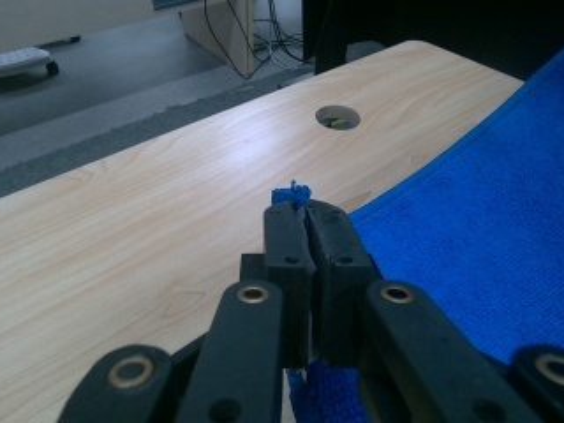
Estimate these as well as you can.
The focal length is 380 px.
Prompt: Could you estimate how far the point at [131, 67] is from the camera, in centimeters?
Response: 166.7cm

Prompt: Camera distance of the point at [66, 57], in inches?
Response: 67.2in

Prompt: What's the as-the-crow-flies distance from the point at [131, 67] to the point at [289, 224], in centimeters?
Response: 183.0cm

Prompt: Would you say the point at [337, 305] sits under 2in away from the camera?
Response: no

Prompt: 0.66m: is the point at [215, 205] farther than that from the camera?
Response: no

